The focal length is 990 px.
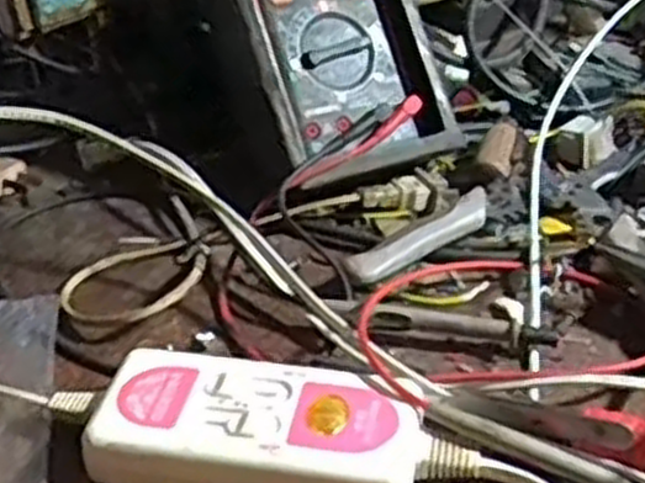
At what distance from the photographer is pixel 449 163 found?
58.1 centimetres

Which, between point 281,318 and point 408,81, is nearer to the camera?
point 281,318

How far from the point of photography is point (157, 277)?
0.494m

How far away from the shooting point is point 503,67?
650 mm

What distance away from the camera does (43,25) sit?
1.781ft

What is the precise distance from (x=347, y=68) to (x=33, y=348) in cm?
22.9

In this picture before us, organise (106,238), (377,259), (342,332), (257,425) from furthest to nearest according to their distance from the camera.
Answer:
(106,238) > (377,259) > (342,332) > (257,425)

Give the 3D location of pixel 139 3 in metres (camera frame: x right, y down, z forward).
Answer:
(-0.107, -0.140, 0.581)

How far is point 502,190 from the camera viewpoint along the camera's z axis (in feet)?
1.748

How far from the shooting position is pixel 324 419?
0.371 metres

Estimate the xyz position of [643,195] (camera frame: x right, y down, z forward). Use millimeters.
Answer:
(173, -25, 538)

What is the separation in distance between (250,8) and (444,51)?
152 millimetres

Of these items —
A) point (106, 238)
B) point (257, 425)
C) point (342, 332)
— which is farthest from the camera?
point (106, 238)

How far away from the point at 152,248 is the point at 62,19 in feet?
0.470

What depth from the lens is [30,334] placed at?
17.60 inches

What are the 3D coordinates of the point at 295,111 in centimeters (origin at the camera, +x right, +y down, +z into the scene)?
(-1.5, -7.0, 53.1)

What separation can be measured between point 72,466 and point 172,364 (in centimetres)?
5.5

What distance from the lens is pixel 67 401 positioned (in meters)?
0.392

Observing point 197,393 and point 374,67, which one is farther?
point 374,67

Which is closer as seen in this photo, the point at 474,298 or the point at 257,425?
the point at 257,425

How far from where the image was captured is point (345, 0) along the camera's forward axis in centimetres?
55.4

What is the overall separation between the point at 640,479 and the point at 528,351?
0.299ft

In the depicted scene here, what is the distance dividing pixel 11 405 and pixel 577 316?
258mm
